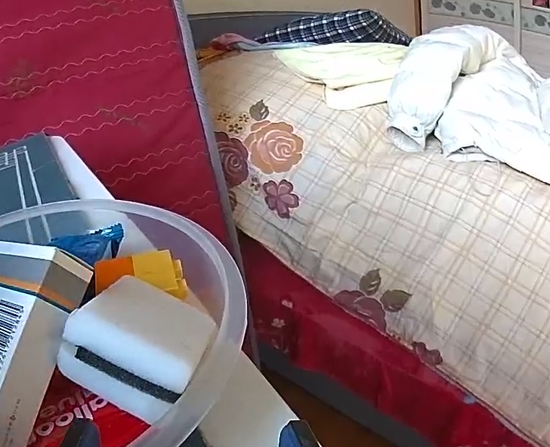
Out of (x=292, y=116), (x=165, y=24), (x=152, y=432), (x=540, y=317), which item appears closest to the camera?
(x=152, y=432)

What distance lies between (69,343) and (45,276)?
24 millimetres

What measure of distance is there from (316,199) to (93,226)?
66.8cm

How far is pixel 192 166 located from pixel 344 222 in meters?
0.313

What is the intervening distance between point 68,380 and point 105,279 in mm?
59

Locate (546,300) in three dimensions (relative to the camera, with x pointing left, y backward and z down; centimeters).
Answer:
(-47.2, -65.6, 10.1)

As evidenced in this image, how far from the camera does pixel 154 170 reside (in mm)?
772

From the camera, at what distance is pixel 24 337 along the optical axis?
118 millimetres

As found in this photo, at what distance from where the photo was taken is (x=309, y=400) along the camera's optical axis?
1.013 m

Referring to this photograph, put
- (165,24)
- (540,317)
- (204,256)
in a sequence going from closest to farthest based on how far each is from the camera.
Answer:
(204,256) → (540,317) → (165,24)

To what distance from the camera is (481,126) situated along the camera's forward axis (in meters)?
0.790

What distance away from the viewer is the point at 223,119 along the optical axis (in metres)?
0.993

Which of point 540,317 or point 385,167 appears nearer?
point 540,317

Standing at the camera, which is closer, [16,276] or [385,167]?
[16,276]

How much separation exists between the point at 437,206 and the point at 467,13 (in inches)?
115.24

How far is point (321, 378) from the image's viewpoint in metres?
0.957

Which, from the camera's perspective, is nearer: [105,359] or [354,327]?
[105,359]

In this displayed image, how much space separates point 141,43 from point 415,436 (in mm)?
921

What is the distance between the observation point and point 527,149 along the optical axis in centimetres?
73.9

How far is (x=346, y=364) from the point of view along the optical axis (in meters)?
0.878

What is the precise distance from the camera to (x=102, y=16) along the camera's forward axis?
694mm

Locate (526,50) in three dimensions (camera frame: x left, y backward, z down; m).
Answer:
(-1.887, -2.737, -1.342)

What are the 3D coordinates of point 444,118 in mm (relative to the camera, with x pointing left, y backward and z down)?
(-342, -835, -220)
